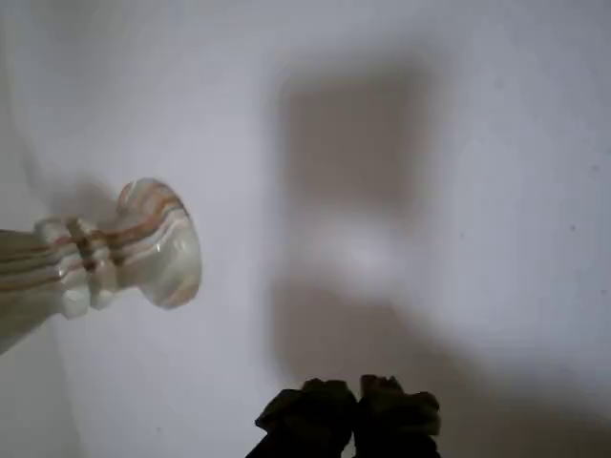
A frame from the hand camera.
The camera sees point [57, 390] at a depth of 367mm.
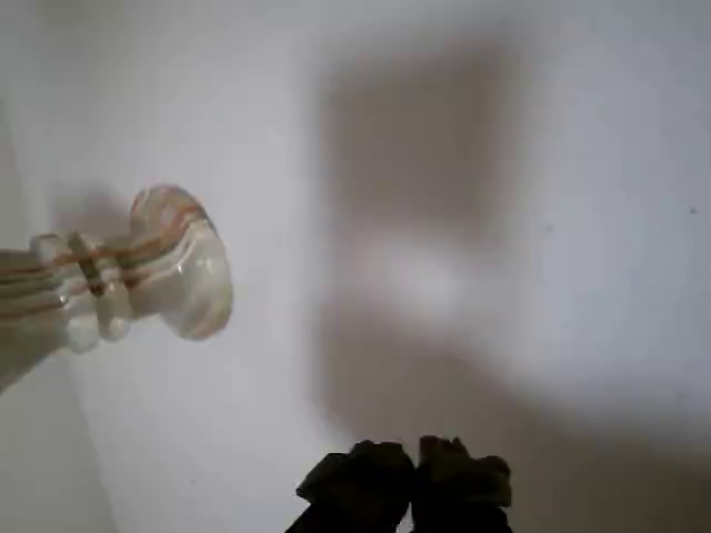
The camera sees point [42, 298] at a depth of 123mm.
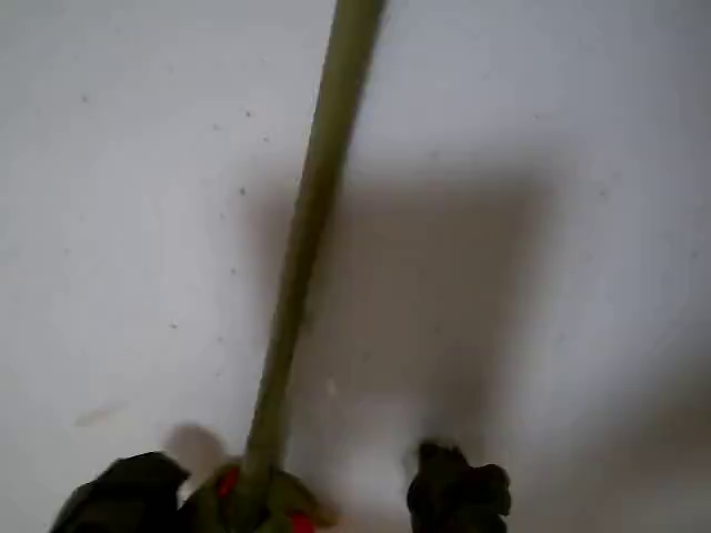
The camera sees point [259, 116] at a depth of 78mm.
